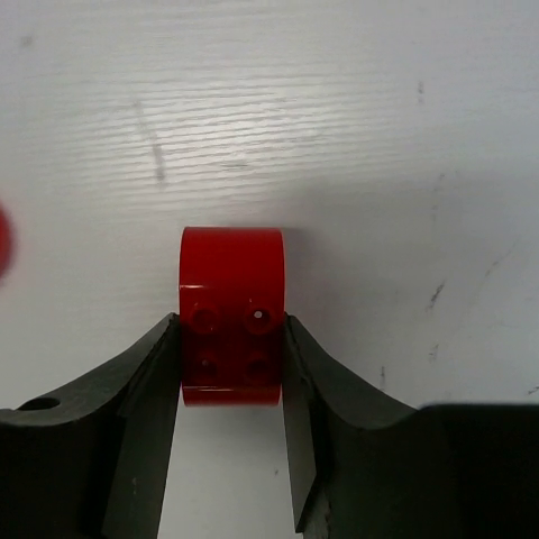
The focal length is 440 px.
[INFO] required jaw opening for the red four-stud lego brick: 3.1 centimetres
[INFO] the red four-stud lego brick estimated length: 5.6 centimetres
